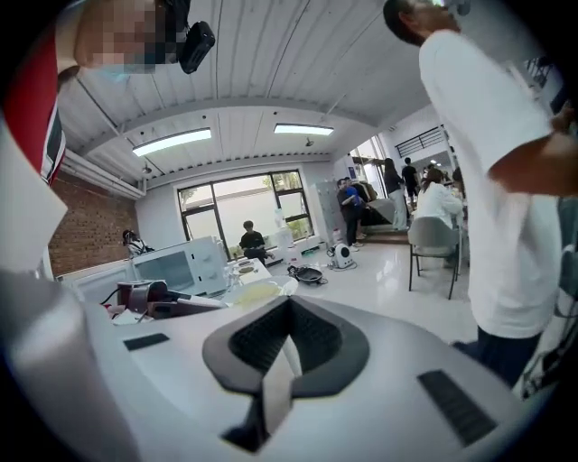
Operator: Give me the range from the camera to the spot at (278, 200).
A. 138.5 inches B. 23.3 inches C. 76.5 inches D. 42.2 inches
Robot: A
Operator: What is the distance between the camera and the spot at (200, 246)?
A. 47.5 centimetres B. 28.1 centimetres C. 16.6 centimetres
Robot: A
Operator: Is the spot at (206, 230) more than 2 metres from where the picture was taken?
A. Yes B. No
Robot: A
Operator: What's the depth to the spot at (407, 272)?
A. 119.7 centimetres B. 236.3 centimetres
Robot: A
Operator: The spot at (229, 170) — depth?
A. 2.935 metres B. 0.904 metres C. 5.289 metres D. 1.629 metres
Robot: A
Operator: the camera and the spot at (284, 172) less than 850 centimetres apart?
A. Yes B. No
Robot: A
